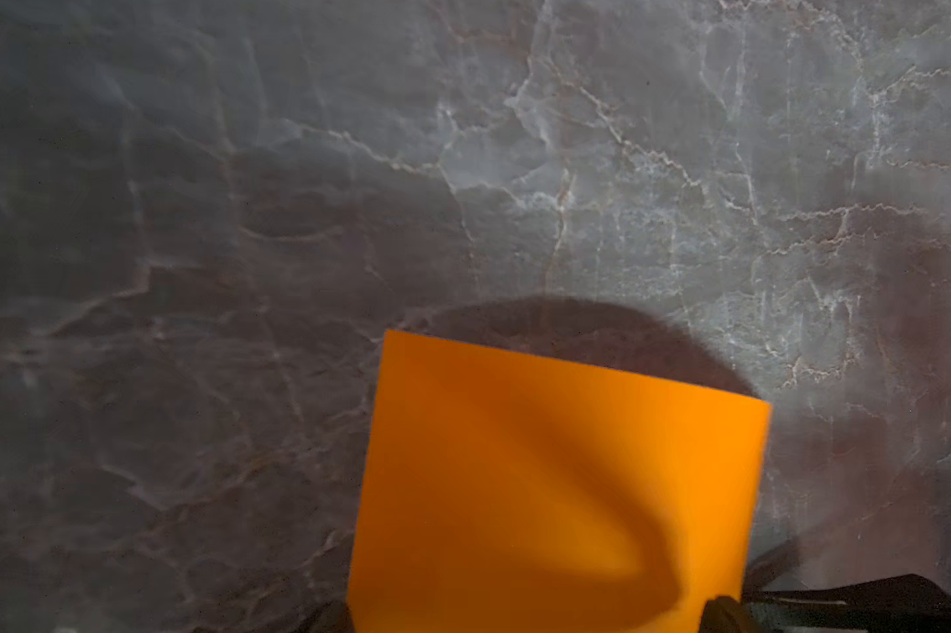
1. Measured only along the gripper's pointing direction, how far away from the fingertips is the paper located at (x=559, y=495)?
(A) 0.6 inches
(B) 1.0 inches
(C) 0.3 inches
(B) 1.0 inches
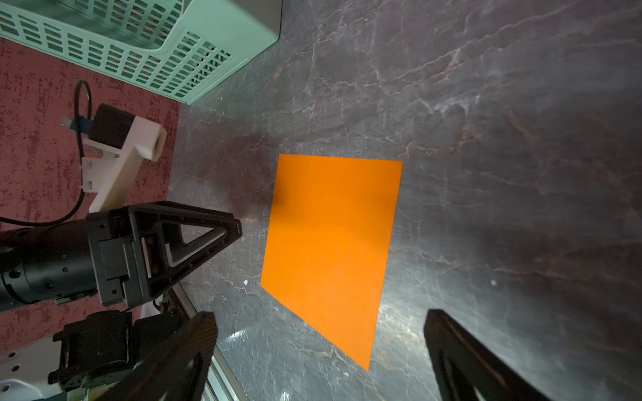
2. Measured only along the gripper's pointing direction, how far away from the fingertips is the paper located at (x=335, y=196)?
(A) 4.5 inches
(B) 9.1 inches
(A) 4.5 inches
